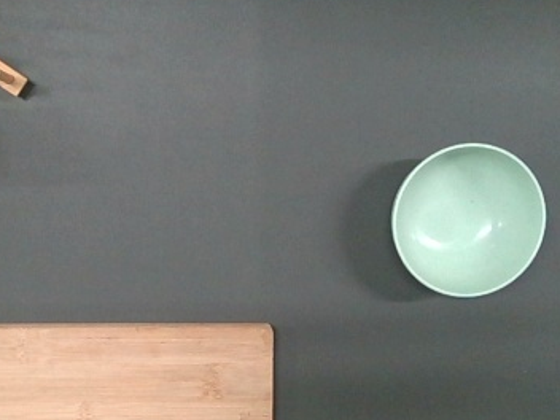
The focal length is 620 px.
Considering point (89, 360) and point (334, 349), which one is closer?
point (89, 360)

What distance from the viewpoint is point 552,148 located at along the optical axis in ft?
2.023

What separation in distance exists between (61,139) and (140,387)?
0.247 metres

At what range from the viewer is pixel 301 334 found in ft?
1.974

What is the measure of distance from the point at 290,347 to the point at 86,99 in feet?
1.003

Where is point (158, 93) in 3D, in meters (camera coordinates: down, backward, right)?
(-0.108, -0.569, -0.114)

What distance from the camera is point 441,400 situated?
2.045 ft

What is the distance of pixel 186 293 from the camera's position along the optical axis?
1.921ft

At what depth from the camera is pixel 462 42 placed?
1.965 feet

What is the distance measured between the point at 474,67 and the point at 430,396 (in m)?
0.321

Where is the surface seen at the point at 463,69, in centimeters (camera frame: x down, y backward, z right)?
(-13.1, -60.1, 17.0)

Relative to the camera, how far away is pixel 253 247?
59.0 cm

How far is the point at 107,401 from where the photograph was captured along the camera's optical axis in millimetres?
572

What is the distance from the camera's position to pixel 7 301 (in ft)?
1.856

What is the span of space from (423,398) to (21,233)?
16.74 inches

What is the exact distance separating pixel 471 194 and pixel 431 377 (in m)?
0.184

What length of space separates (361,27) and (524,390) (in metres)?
0.389

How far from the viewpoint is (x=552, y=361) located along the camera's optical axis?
0.633 metres

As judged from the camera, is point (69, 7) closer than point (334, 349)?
Yes

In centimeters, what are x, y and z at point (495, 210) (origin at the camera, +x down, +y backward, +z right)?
(0.1, -59.2, 19.7)
